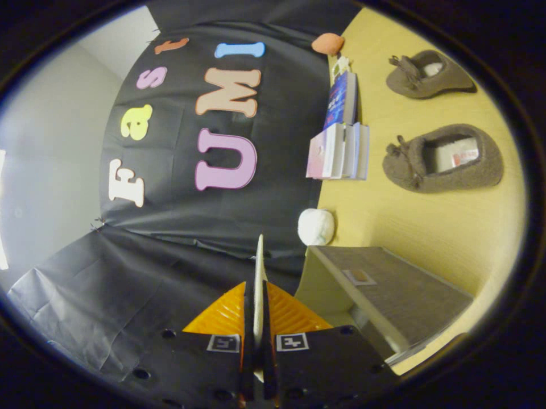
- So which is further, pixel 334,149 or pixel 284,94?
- pixel 284,94
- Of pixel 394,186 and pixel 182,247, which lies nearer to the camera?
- pixel 394,186
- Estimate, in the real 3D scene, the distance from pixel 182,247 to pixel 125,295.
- 42.2 centimeters
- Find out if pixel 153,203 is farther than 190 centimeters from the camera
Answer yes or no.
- no
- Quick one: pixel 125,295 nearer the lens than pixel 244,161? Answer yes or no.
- yes
